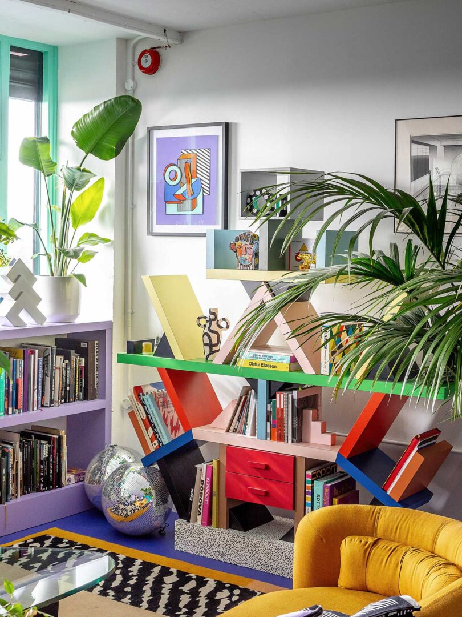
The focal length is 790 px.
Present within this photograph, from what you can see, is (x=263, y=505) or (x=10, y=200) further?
(x=10, y=200)

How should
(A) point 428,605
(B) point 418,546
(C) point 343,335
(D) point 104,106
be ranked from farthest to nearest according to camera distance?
(D) point 104,106, (C) point 343,335, (B) point 418,546, (A) point 428,605

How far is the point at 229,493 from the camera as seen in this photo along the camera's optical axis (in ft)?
12.1

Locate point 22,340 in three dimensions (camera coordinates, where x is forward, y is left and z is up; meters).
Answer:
(4.36, 1.15, -0.17)

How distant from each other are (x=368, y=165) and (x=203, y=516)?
182 centimetres

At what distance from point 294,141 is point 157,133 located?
887 millimetres

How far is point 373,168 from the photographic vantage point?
3666 mm

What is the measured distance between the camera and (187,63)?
427 centimetres

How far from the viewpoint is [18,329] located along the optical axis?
3943 mm

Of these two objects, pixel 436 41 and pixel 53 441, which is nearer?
pixel 436 41

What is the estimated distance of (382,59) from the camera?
362 cm

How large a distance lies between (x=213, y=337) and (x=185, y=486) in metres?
0.78

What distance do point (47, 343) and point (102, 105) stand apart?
1.37 metres

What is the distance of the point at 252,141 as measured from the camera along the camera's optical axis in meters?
4.07

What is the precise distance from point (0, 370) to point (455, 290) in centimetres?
239

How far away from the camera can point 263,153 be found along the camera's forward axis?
4.03 metres

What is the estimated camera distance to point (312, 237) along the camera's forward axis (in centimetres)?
380

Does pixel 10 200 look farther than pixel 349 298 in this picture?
Yes

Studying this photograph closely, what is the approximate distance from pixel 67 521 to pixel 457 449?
2.07 m

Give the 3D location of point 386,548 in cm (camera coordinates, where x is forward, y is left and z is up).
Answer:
(245, -48, -74)

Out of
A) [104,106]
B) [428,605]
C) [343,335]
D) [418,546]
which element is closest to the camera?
[428,605]

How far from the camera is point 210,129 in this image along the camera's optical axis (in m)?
4.19

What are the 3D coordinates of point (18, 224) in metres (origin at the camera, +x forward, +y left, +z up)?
(4.29, 1.15, 0.46)
